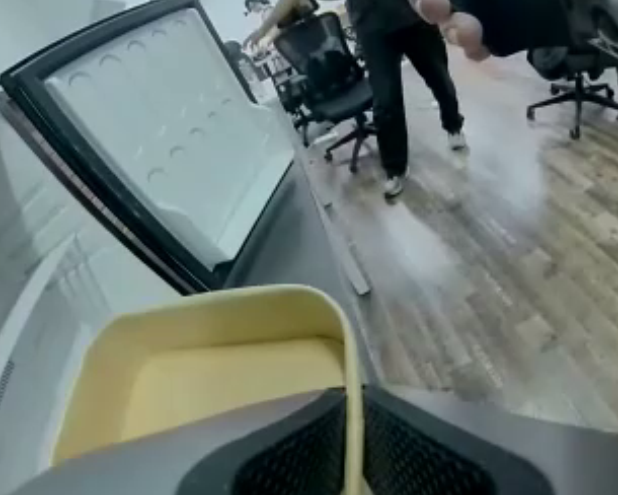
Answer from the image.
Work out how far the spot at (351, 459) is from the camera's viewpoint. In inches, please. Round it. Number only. 4
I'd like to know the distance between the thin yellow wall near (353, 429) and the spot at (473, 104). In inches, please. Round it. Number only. 107
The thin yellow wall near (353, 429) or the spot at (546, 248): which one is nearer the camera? thin yellow wall near (353, 429)
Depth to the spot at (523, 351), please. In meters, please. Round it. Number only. 0.90
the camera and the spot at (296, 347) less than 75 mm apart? nope
